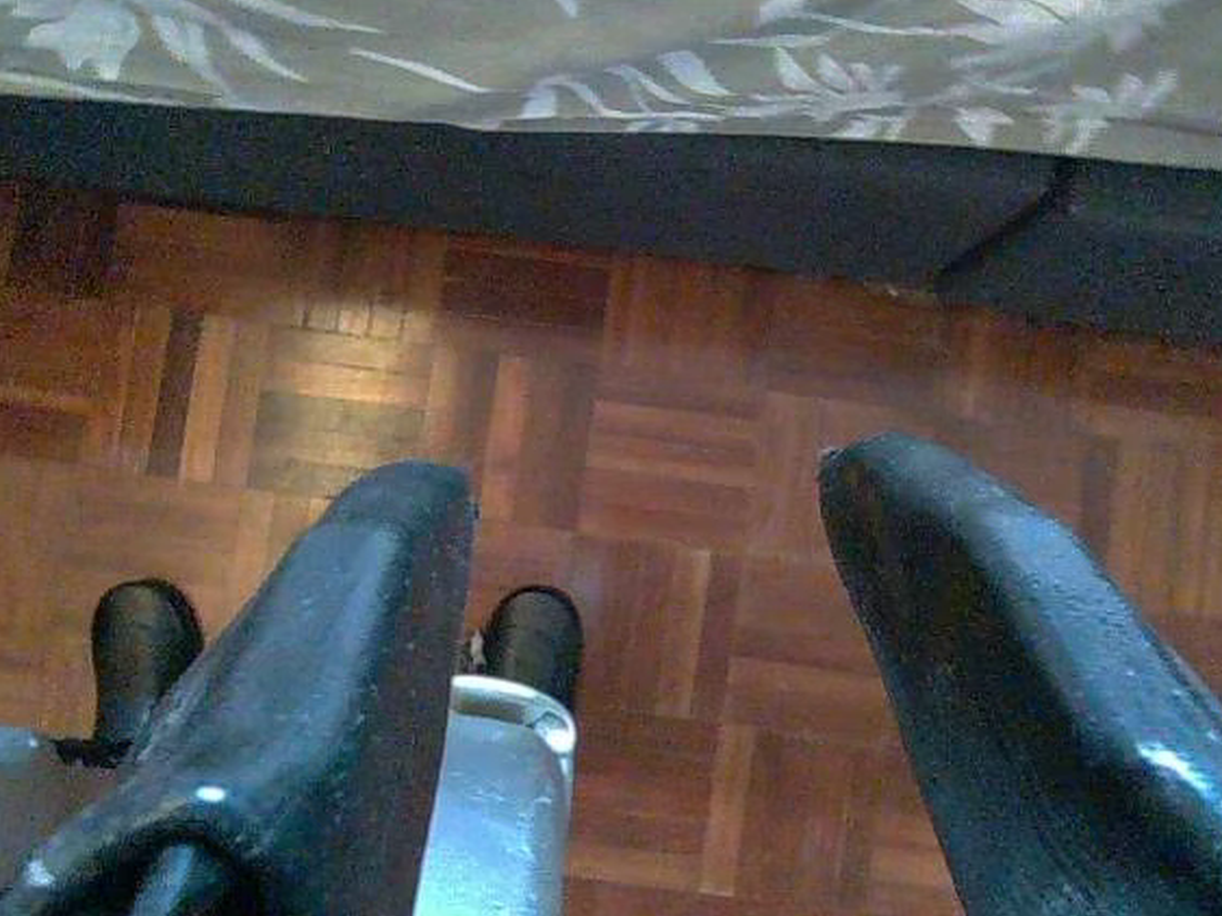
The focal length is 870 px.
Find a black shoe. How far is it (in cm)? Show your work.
Pixel: (532, 639)
Edges: (491, 618), (581, 656)
Apparent size = √((581 - 491)² + (656 - 618)²) = 98 px
True size ≈ 7.3 cm
Depth = focal length · true size / apparent size = 870 · 7.3 / 98 = 64.8 cm
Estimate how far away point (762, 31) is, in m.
0.317
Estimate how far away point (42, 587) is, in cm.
64.4
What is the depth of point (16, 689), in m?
0.639
